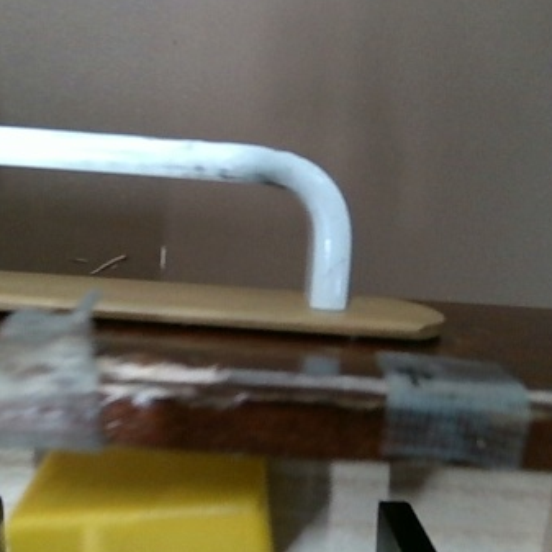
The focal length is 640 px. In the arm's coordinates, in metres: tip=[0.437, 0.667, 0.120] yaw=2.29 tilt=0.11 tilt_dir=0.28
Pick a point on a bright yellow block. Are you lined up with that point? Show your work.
Bright yellow block: at (141, 549)
Going straight down, the gripper lands at: (196, 516)
Offset right in the image ≈ -0.006 m
Offset up in the image ≈ 0.019 m (measured parallel to the ground, though from here the point appears below the landing spot)
Image right, in the arm's axes = (cos(yaw), sin(yaw)) = (cos(2.29), sin(2.29)) = (-0.659, 0.752)
Image up, in the arm's axes = (-sin(yaw), cos(yaw)) = (-0.752, -0.659)
Move = offset right × image right + offset up × image up = -0.006 × (-0.659, 0.752) + 0.019 × (-0.752, -0.659) = (-0.010, -0.017) m
Target = tip + move = (0.437, 0.667) + (-0.010, -0.017) = (0.427, 0.650) m
Length of the move = √((-0.010)² + (-0.017)²) = 0.01972 m
Lined up (within 0.02 m)? 0.01972 < 0.02, so yes
